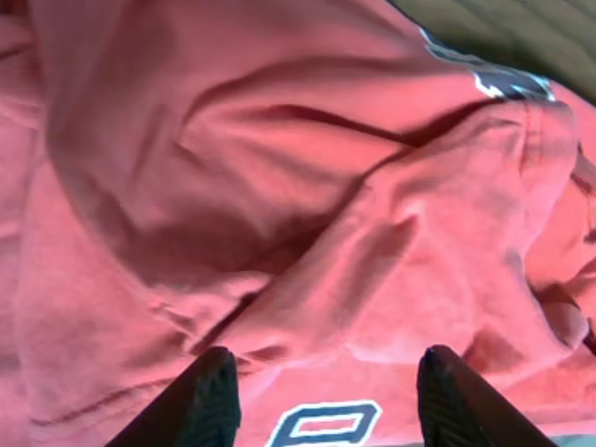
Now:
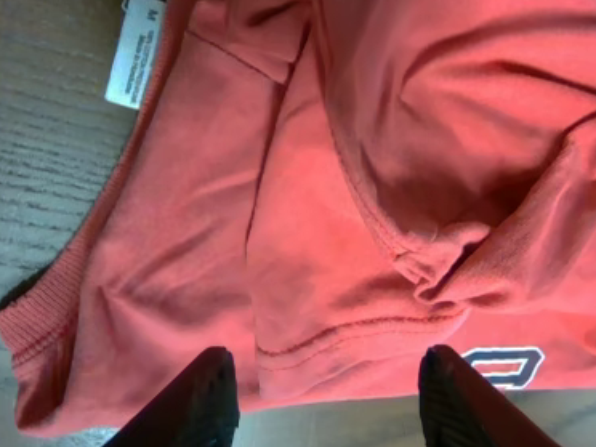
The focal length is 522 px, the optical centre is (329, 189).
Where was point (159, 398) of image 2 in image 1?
on the gripper
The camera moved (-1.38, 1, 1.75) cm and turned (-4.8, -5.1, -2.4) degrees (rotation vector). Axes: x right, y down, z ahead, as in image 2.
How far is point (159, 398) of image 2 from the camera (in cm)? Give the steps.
Match in image 1: it moves with the camera, so can't triangulate
Depth by eye ≈ 7.1 cm
